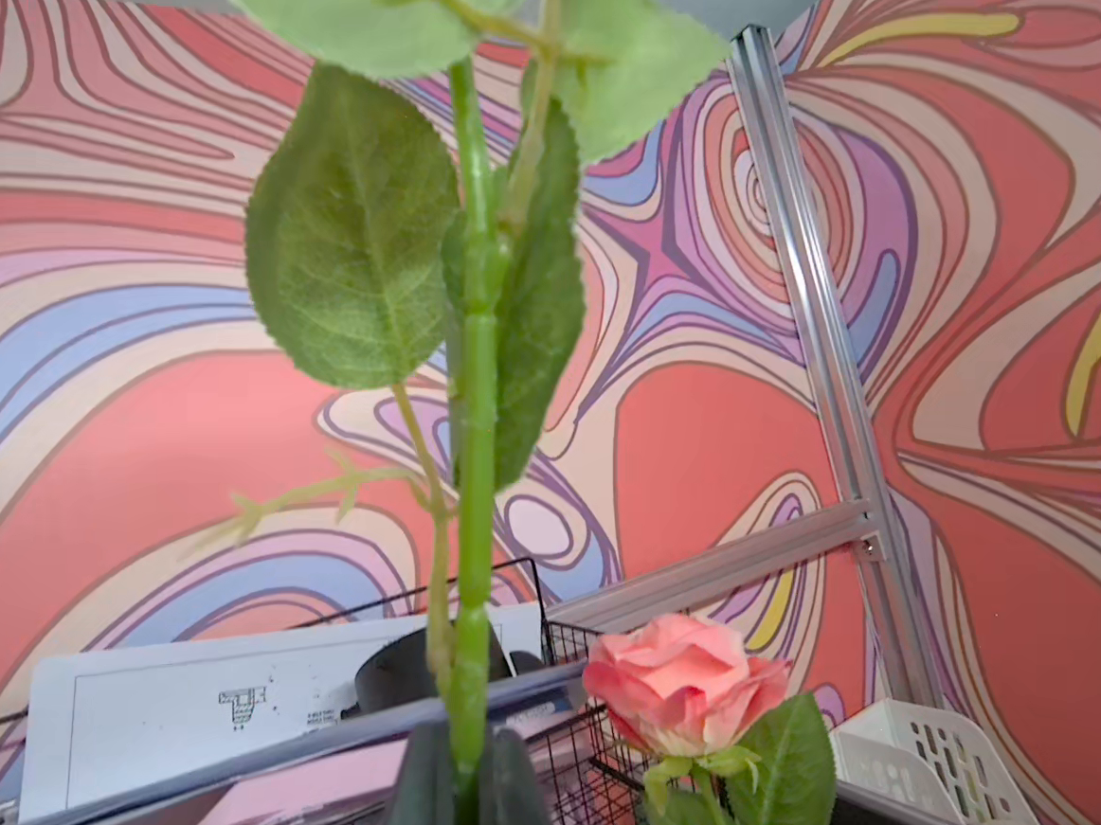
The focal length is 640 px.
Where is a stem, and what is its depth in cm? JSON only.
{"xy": [476, 630], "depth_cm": 8.6}
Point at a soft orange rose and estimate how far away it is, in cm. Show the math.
Location: (684, 692)
Opposite edges: (641, 748), (721, 624)
Size in pixels = √((721 − 641)² + (748 − 624)²) = 148 px
Physical size ≈ 6.0 cm
Depth = focal length × physical size / size in pixels = 640 × 6.0 / 148 = 25.9 cm
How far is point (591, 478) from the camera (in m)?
0.560
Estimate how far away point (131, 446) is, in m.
0.415
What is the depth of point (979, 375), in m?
0.568
